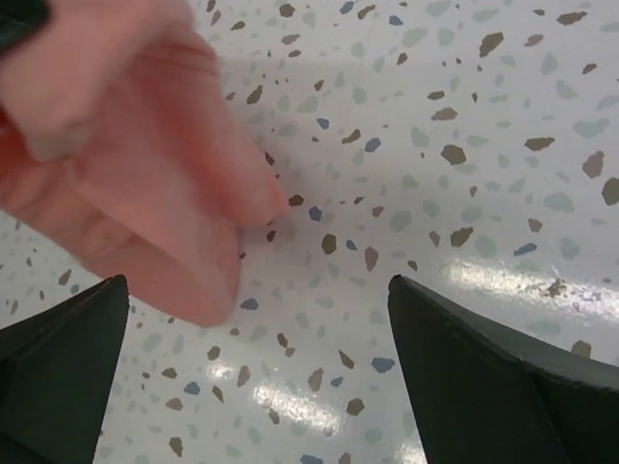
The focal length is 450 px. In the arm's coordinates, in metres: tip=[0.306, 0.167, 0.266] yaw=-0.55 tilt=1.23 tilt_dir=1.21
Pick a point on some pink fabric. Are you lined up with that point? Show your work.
Pink fabric: pixel (126, 159)
Spot straight below the gripper: (409, 337)
Offset right in the image ~ -0.087 m
Offset up in the image ~ 0.077 m
Image right, in the arm's axes = (cos(yaw), sin(yaw)) = (cos(-0.55), sin(-0.55)) = (0.853, -0.523)
Image up, in the arm's axes = (-sin(yaw), cos(yaw)) = (0.523, 0.853)
Move = offset right * image right + offset up * image up = -0.087 * (0.853, -0.523) + 0.077 * (0.523, 0.853) = (-0.034, 0.111) m
Target = tip + move = (0.306, 0.167) + (-0.034, 0.111) = (0.272, 0.278) m
Length of the move = sqrt((-0.034)**2 + 0.111**2) = 0.116 m
Lined up (within 0.02 m)? 0.116 >= 0.02, so no
